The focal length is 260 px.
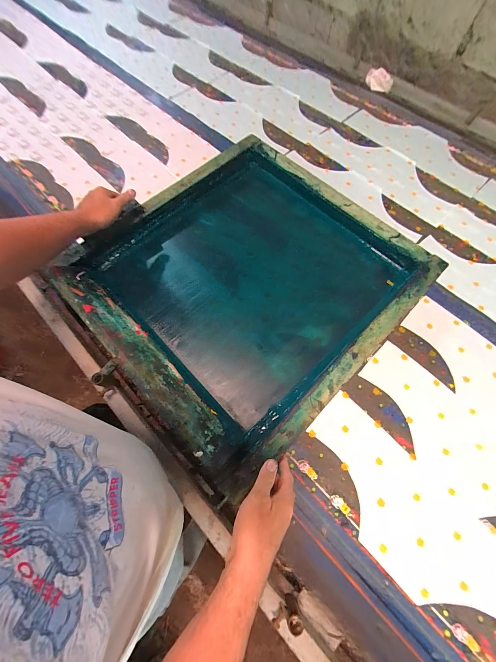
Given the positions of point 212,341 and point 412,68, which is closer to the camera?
point 212,341

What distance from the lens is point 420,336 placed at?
1.827ft

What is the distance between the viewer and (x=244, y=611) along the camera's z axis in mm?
271

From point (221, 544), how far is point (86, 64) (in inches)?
59.17

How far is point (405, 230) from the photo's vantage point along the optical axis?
26.36 inches

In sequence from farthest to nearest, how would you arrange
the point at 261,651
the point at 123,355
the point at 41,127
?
1. the point at 261,651
2. the point at 41,127
3. the point at 123,355

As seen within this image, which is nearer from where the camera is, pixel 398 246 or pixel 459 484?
pixel 459 484

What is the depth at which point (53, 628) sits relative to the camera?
0.180 m

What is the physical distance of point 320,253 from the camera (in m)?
0.649

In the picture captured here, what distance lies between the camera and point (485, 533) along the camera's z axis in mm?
426

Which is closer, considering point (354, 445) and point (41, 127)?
point (354, 445)

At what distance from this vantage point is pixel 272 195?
0.720 metres

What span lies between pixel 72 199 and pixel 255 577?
88.6cm

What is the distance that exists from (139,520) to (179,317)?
14.73 inches

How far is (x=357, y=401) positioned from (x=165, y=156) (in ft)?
2.753

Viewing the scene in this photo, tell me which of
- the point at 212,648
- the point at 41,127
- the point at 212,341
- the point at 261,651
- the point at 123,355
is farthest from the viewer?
the point at 261,651

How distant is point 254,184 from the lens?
0.721 metres

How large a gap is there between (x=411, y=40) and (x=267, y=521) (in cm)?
172.9

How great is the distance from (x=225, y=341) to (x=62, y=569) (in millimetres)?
405

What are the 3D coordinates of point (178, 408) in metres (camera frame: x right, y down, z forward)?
(-0.115, 0.129, 0.428)

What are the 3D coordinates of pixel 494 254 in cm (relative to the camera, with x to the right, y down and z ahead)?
(61.4, -19.1, 63.7)

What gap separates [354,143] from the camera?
2.606ft

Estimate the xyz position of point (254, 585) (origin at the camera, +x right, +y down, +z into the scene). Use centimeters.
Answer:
(0.7, 28.3, 28.5)
